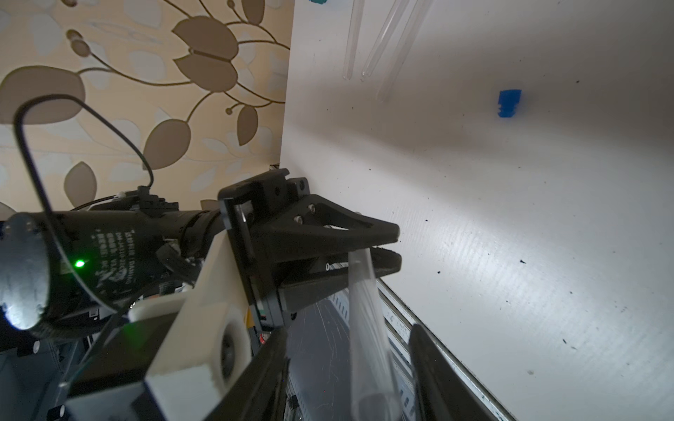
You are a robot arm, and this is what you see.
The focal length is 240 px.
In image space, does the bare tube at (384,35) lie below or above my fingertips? above
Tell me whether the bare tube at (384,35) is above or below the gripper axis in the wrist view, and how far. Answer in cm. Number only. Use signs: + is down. -13.8
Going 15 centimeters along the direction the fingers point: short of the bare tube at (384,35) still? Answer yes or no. yes
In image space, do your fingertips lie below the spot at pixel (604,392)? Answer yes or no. no
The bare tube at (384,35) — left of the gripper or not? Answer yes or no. no
